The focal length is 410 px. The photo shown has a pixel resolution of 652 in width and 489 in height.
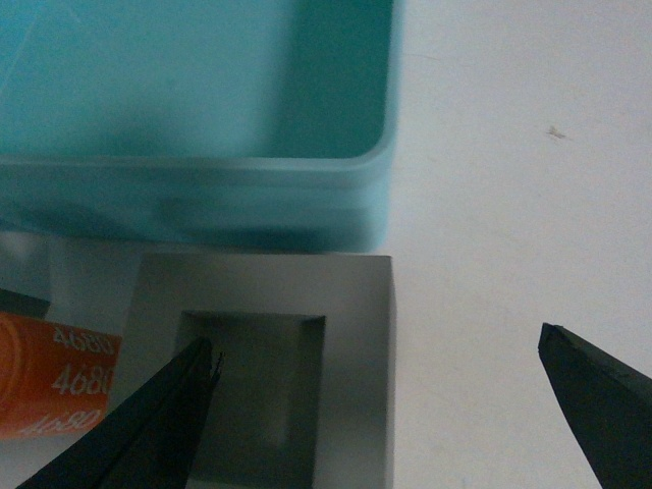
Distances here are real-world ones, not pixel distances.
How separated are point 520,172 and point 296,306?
0.523 feet

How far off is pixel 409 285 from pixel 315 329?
9.0 centimetres

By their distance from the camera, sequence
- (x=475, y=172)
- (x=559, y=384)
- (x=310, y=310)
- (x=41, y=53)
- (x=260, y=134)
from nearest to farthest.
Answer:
1. (x=559, y=384)
2. (x=310, y=310)
3. (x=475, y=172)
4. (x=260, y=134)
5. (x=41, y=53)

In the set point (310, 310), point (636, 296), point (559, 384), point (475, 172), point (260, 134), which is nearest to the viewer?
point (559, 384)

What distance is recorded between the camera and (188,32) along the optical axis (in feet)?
0.99

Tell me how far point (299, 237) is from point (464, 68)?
0.16 metres

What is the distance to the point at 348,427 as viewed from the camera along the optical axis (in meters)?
0.12

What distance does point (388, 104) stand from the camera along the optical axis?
0.428 feet

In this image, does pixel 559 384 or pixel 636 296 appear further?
pixel 636 296

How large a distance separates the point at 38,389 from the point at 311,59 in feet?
0.77

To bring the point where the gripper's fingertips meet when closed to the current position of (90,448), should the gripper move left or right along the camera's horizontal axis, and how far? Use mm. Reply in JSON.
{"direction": "left", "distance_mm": 46}

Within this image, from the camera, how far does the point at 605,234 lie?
20.4 cm

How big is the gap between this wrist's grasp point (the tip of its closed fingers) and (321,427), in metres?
0.04

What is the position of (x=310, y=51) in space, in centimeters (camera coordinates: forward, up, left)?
(27.1, 13.3, 1.1)

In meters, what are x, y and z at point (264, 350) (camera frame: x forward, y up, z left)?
(0.138, -0.034, 0.021)

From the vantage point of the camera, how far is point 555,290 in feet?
0.65

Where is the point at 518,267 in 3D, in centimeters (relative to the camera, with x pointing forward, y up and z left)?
(20.6, -0.9, -9.7)

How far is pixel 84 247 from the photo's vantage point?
247 millimetres

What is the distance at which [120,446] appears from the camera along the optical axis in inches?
2.58

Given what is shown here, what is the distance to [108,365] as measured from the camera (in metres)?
0.18

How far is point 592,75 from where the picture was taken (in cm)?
23.6

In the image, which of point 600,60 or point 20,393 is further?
point 600,60

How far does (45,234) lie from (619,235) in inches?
12.92

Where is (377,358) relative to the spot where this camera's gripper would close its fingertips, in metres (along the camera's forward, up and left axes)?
(0.023, -0.010, -0.007)

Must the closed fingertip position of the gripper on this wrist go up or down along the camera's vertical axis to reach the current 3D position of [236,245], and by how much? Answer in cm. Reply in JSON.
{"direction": "up", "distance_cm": 2.5}

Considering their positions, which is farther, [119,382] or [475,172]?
[475,172]

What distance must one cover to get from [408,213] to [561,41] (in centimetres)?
14.8
